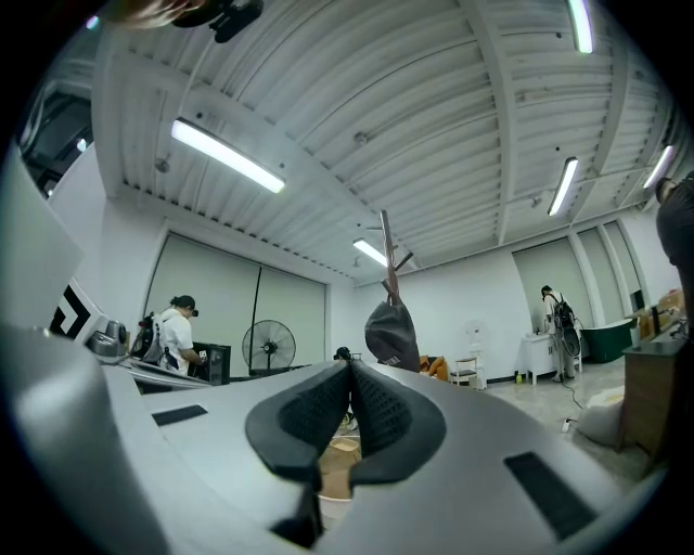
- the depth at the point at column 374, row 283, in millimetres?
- The camera is 5789 millimetres from the point at column 374, row 283.
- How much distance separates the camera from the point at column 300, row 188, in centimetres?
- The point at column 300, row 188 sits about 235.7 centimetres away.
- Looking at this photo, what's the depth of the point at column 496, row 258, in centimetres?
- Roughly 344.6 centimetres.
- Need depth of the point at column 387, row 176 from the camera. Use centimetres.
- Looks like 222.7 centimetres.
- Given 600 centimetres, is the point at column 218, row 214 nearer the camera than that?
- Yes
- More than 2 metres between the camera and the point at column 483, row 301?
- Yes
